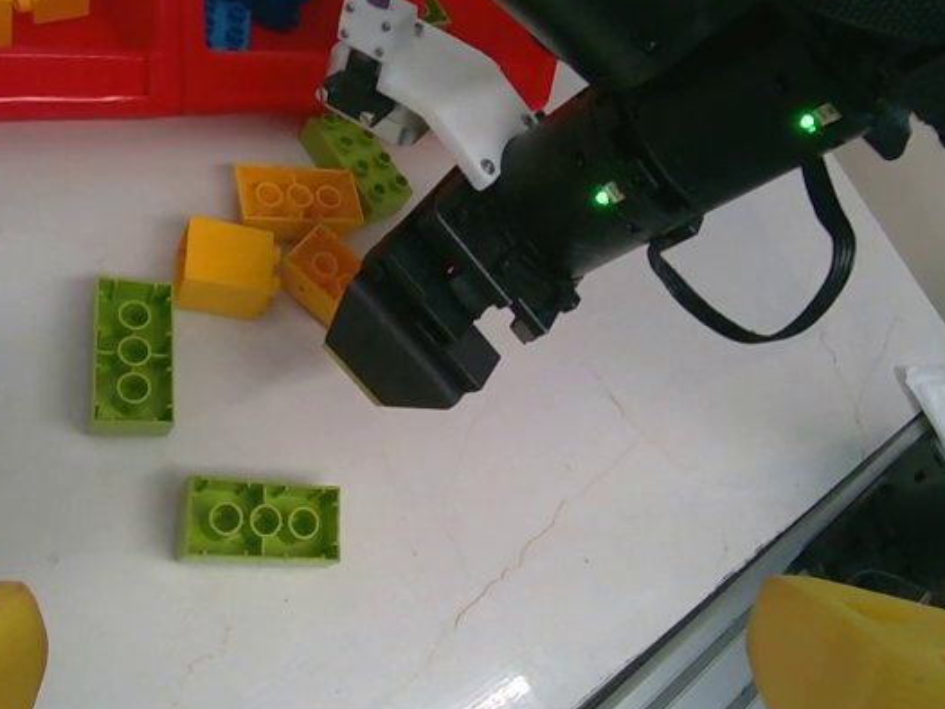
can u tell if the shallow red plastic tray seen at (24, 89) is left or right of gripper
Left
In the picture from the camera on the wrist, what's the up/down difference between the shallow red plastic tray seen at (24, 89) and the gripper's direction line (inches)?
Up: 1.8 inches
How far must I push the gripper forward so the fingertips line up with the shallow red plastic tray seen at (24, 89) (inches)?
Approximately 9.6 inches
